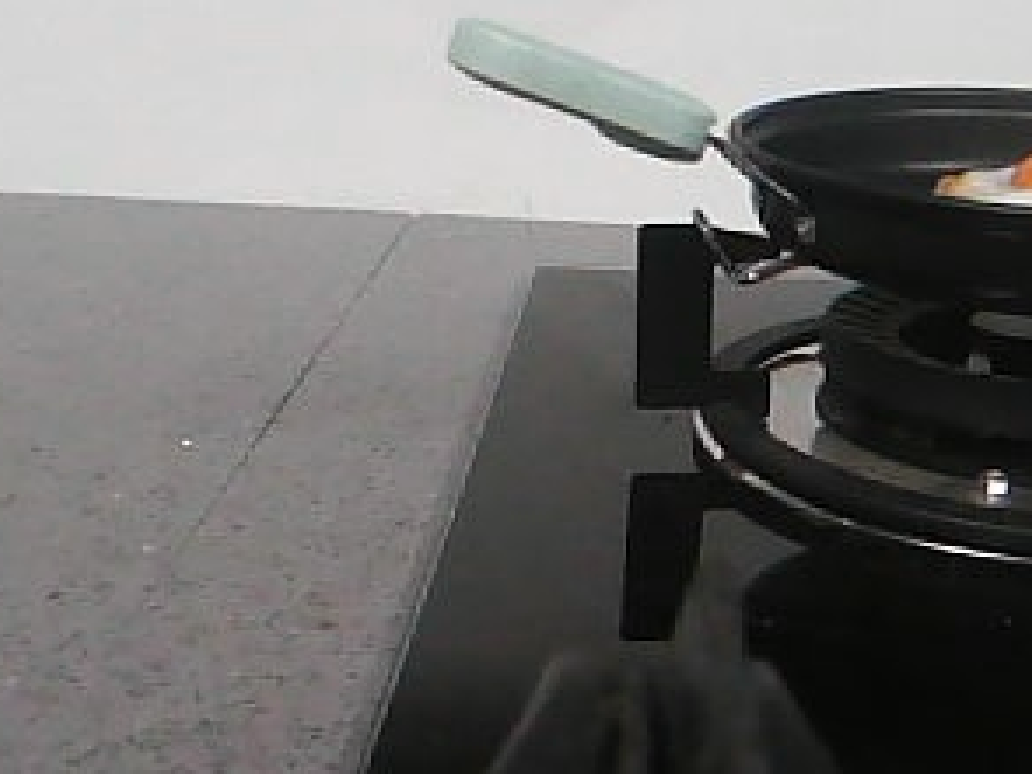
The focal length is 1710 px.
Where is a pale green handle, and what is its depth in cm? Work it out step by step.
Location: (641, 113)
Edges: (453, 41), (708, 139)
Apparent size = √((708 − 453)² + (139 − 41)²) = 273 px
Physical size ≈ 6.2 cm
Depth = focal length × physical size ÷ apparent size = 1710 × 6.2 ÷ 273 = 38.8 cm
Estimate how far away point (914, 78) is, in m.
0.717
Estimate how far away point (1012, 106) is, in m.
0.521
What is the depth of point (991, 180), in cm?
47.0
